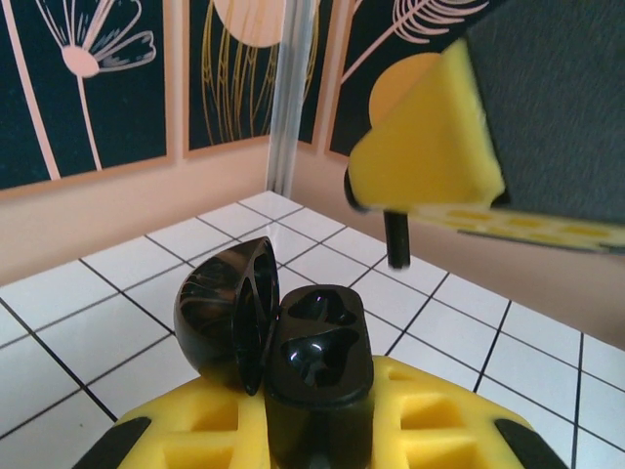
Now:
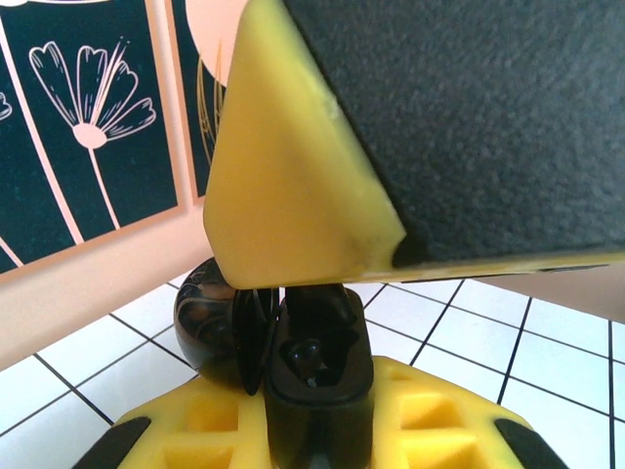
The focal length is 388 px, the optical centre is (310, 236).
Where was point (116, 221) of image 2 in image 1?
[98, 161]
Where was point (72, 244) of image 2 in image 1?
[47, 179]
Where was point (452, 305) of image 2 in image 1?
[435, 298]
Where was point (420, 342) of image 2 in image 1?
[400, 330]
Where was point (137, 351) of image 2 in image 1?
[106, 302]
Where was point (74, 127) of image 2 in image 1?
[64, 48]
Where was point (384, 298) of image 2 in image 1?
[368, 283]
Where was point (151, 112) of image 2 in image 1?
[151, 49]
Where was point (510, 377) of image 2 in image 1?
[484, 376]
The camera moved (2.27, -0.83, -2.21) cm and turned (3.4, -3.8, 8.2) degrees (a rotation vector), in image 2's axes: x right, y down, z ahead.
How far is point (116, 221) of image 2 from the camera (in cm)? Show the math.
In image 1: (98, 161)
Lens distortion: small
Without the rotation = (98, 161) rotated by (-3.4, 3.8, -8.2) degrees = (125, 214)
Shift in x = 125 - 116 = 9 px, too small to triangulate
Depth by eye ~ 55.2 cm
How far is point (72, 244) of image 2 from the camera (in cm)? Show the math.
In image 1: (47, 179)
Lens distortion: small
Without the rotation = (47, 179) rotated by (-3.4, 3.8, -8.2) degrees = (80, 239)
Shift in x = 80 - 72 = 8 px, too small to triangulate
Depth by eye ~ 50.8 cm
